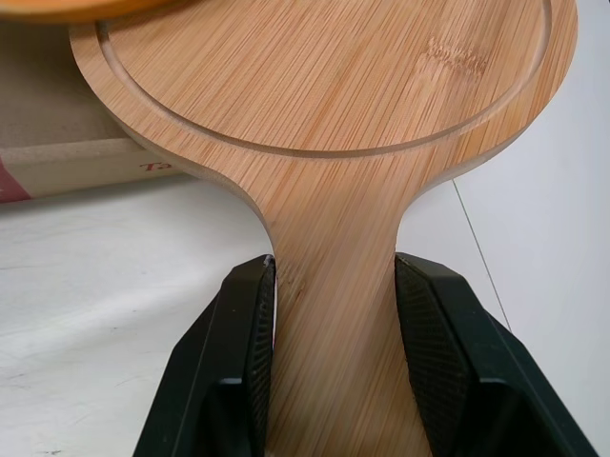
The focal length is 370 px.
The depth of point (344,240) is 10.0 centimeters.
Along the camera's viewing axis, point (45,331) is 14.8 centimeters out.
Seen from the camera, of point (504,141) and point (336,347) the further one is point (504,141).
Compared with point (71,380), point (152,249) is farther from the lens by 2.7 centimeters.
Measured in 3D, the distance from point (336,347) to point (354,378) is 0.8 centimeters.
